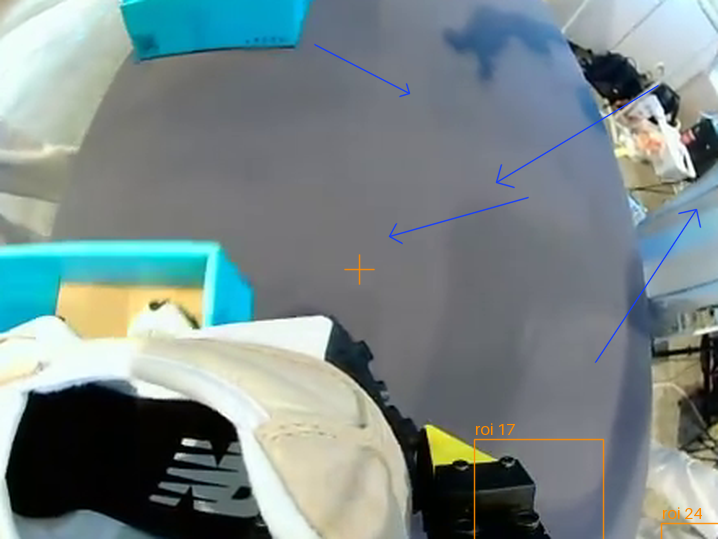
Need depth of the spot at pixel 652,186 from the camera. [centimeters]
approximately 165.9 centimeters
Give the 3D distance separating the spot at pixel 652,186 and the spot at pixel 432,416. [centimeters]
approximately 240.8 centimeters
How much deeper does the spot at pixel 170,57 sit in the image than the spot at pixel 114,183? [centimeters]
approximately 6.9 centimeters
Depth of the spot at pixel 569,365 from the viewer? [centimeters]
approximately 40.3 centimeters
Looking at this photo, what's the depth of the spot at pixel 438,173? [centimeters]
approximately 45.1 centimeters
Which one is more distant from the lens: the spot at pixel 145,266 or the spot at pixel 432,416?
the spot at pixel 432,416
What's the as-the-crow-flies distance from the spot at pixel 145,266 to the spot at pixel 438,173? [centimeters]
approximately 37.3 centimeters
